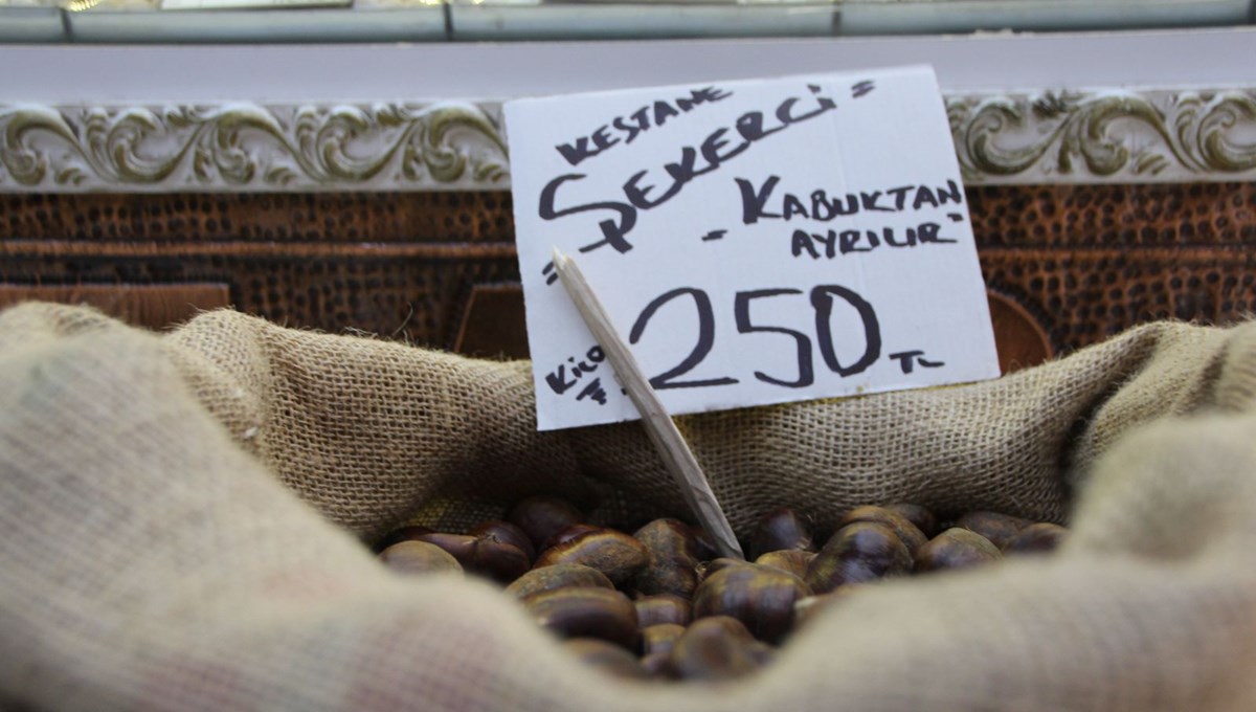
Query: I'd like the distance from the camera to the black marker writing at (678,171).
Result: ~0.570 m
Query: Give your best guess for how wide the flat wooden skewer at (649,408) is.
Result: ~0.008 m
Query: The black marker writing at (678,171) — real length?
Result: ~0.106 m
